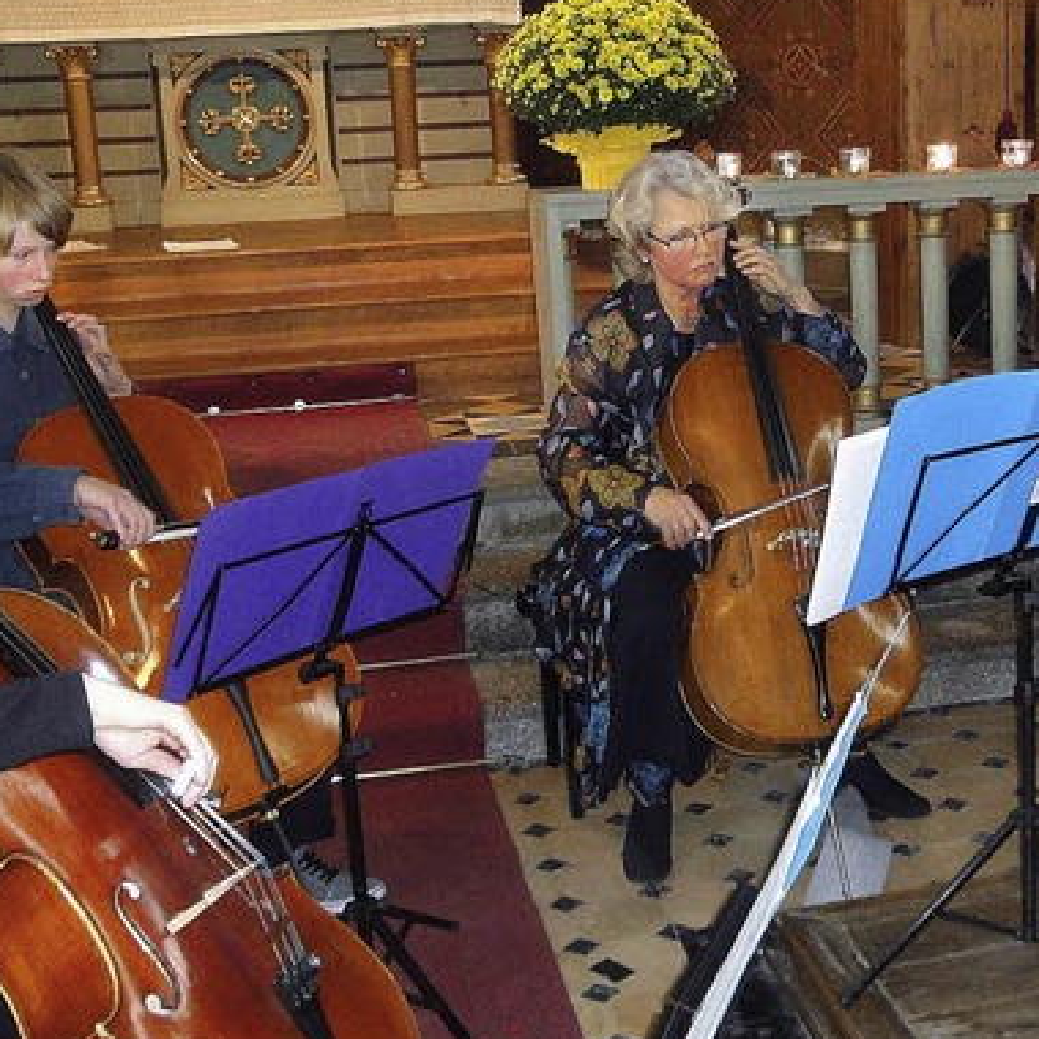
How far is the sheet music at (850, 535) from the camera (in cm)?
229.7
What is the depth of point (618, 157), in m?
4.914
